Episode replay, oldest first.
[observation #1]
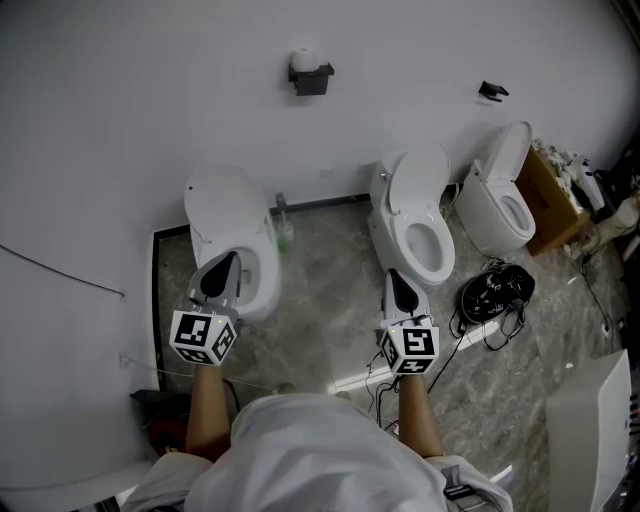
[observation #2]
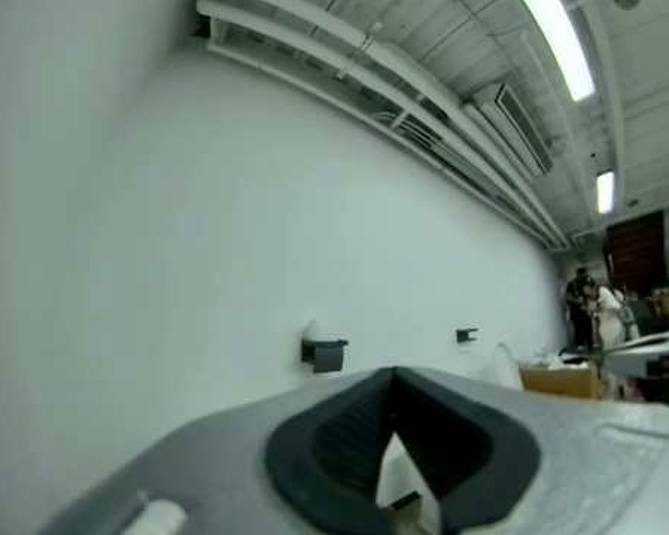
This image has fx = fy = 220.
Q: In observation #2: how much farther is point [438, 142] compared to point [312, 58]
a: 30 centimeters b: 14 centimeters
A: a
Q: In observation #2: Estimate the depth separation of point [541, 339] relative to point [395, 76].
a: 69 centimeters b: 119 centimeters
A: b
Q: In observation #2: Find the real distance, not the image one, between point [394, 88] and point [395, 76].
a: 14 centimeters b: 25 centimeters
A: b
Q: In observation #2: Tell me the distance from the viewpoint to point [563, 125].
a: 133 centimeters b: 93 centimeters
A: a
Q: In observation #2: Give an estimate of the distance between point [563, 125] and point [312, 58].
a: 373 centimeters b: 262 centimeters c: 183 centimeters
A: b
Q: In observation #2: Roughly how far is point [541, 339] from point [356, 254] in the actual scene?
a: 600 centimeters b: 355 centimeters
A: b
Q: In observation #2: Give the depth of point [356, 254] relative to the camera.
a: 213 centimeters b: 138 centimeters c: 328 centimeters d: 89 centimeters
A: b
